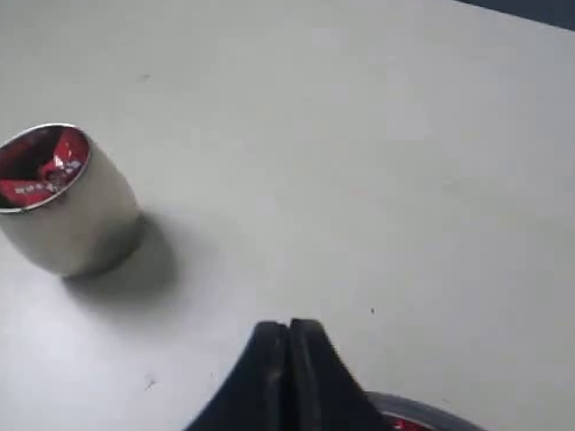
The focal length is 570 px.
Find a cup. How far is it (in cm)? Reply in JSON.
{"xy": [51, 189], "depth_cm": 30.8}
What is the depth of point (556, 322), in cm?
28.1
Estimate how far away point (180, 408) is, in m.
0.292
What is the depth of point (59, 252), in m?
0.318
